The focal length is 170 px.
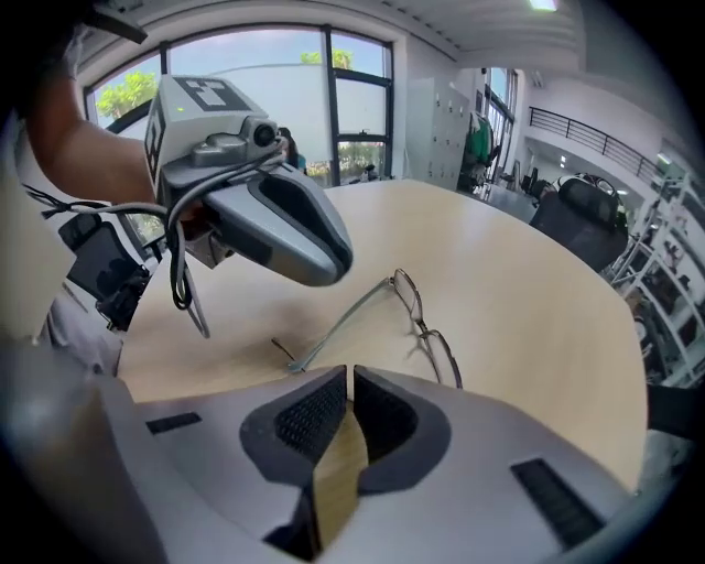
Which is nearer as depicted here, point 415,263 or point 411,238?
point 415,263

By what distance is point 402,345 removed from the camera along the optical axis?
0.14 m

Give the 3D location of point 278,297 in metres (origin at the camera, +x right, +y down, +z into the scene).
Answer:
(-0.091, 0.016, 0.194)

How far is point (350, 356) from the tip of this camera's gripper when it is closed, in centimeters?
3.5

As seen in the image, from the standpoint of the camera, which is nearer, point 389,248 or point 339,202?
point 389,248

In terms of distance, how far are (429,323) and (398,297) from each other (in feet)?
0.15

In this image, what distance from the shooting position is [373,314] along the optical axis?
0.17 m

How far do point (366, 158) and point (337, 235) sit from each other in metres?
2.58

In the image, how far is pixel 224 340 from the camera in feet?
0.49

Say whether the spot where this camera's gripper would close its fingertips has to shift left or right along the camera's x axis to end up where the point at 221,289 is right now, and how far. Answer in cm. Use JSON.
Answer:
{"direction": "left", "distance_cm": 18.5}

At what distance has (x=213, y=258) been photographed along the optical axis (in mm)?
128

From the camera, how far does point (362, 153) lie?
194.1cm

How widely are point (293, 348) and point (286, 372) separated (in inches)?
0.93

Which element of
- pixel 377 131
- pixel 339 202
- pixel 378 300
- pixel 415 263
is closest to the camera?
pixel 378 300

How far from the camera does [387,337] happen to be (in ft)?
0.50

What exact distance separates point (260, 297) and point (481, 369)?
252mm

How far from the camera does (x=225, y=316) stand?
0.571ft

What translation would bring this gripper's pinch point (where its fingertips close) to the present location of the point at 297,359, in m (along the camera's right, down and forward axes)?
(-0.042, 0.015, 0.033)

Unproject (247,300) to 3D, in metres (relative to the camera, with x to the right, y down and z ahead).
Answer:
(-0.135, 0.020, 0.193)

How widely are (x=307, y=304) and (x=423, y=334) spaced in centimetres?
12.6

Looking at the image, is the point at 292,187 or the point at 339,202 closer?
the point at 292,187

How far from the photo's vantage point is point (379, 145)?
1960mm

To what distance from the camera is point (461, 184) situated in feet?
8.52

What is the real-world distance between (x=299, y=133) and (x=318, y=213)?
2185 mm

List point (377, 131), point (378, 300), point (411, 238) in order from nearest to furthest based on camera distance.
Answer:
point (378, 300) → point (411, 238) → point (377, 131)

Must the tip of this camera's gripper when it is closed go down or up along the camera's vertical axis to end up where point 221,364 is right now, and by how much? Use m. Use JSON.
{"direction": "down", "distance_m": 0.026}

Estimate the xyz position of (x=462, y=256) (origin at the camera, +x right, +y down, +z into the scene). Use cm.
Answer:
(17.8, -4.7, 24.1)
